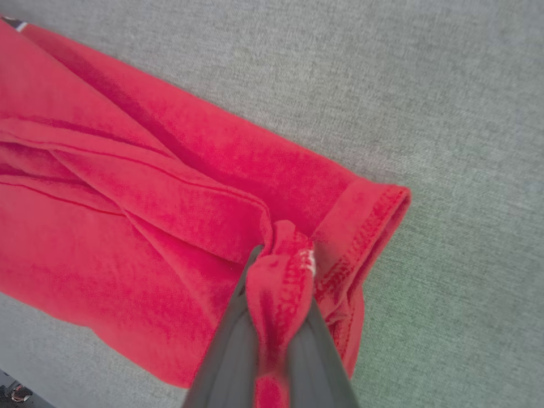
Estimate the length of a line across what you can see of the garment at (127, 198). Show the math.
Real size ≈ 12.8 cm
Opposite edges: (72, 322), (176, 88)
Size in the image = √((176 - 72)² + (322 - 88)²) = 256 px
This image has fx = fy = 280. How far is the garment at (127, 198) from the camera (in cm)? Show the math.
Depth = focal length × real size / size in the image = 280 × 12.8 / 256 = 14.0 cm
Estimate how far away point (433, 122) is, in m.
0.112
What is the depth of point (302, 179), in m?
0.113
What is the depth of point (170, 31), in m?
0.132
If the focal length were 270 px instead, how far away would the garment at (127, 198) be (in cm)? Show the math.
Depth = focal length × real size / size in the image = 270 × 12.8 / 256 = 13.5 cm
